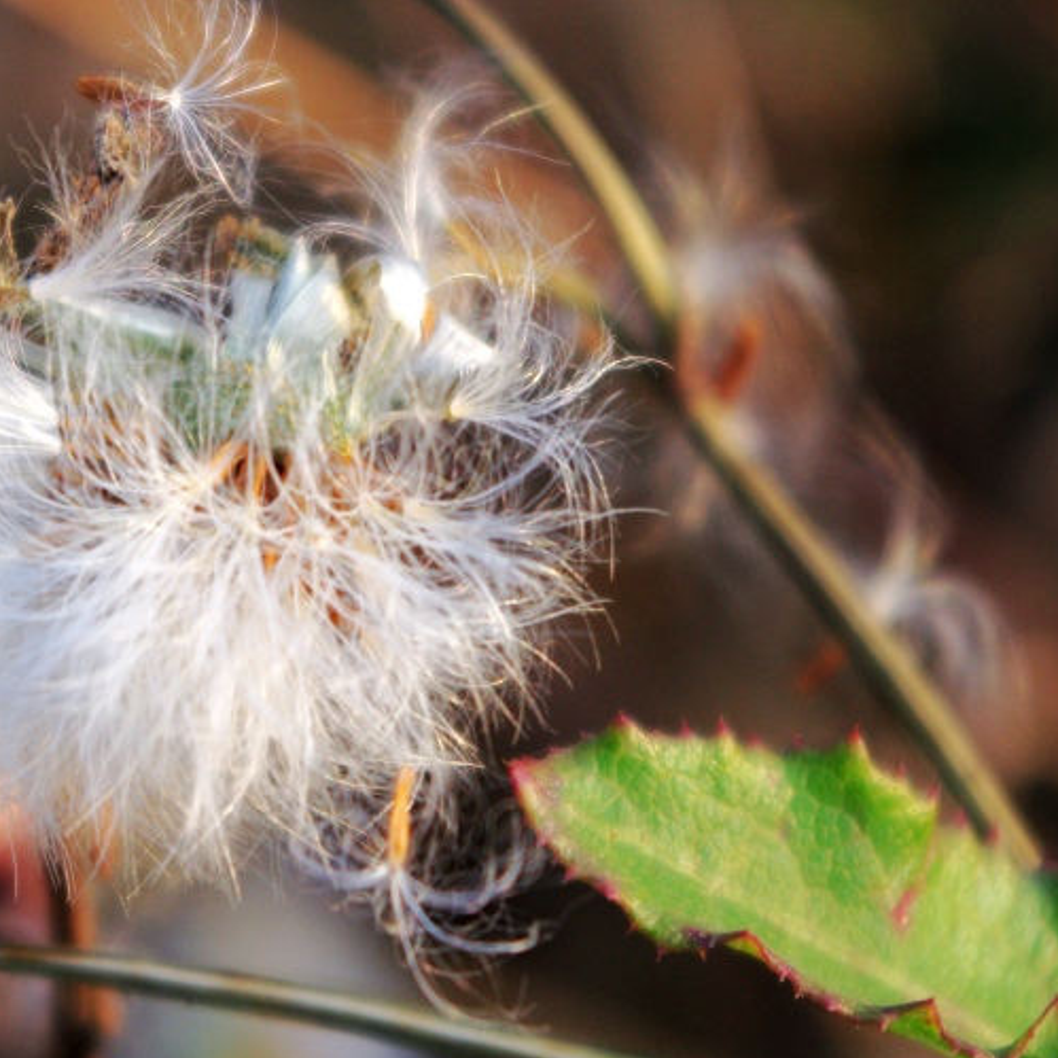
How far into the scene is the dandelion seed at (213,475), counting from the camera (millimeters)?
approximately 83 millimeters
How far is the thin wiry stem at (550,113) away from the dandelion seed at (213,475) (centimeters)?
approximately 2.3 centimeters
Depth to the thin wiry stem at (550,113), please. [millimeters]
approximately 96 millimeters
